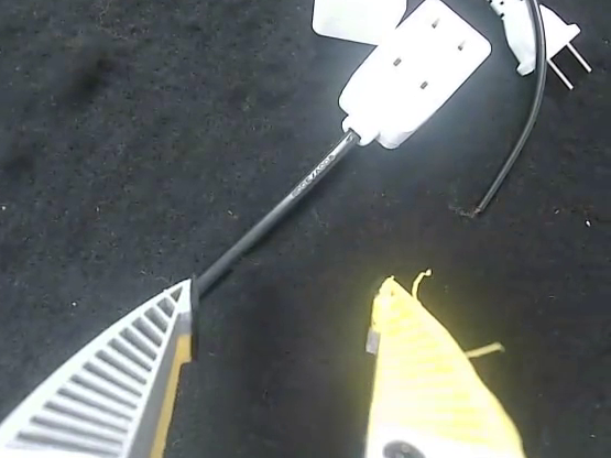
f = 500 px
I need the width of the plug at (x=426, y=60).
Options: 2.8 cm | 6.1 cm
2.8 cm
Guess how far the plug at (x=426, y=60) is from the lens.
Options: 4.8 cm | 9.0 cm | 2.6 cm | 16.7 cm
16.7 cm
Before I go further, how long is the plug at (x=426, y=60)?
Options: 9.4 cm | 3.1 cm | 5.4 cm | 16.3 cm
5.4 cm
